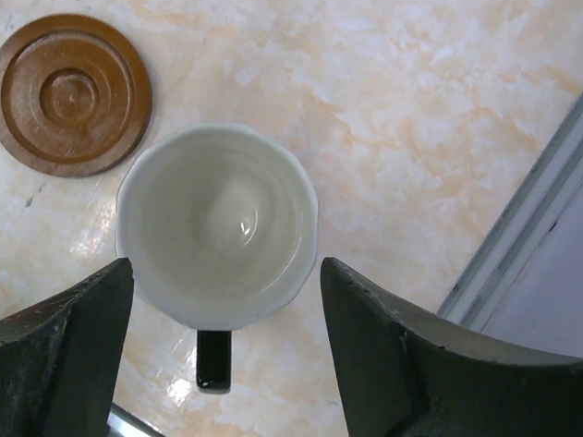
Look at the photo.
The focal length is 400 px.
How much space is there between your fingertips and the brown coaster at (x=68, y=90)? 19.7 cm.
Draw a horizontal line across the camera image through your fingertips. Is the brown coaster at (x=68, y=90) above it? Yes.
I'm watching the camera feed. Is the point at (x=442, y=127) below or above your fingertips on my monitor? Above.
